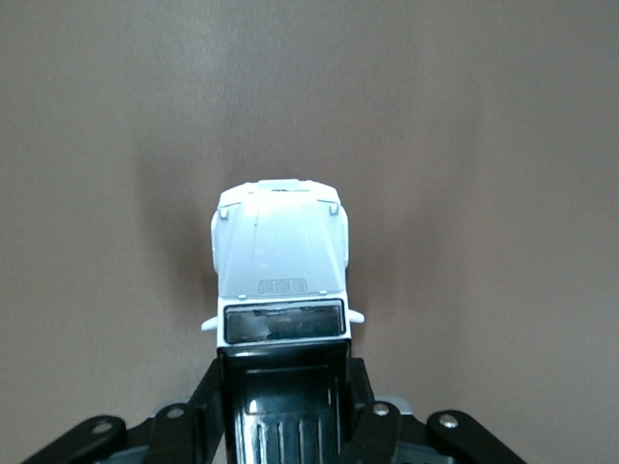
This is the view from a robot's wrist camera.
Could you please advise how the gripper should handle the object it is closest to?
Hold it gently by its sturdy body sides and avoid pressing on the small side mirrors.
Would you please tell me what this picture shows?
A white and black toy vehicle sits between the black fingers of a gripper, above a plain greyish-brown surface.
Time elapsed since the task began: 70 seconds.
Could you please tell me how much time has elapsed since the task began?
70 seconds
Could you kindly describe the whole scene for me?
The view looks down on a plain greyish-brown surface with soft shadows. A toy vehicle with a white hood and a black rear section is near the bottom centre, with black gripper fingers on either side of it. Nothing else is visible on the surface.
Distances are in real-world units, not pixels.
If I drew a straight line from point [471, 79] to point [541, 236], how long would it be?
7.7 centimetres
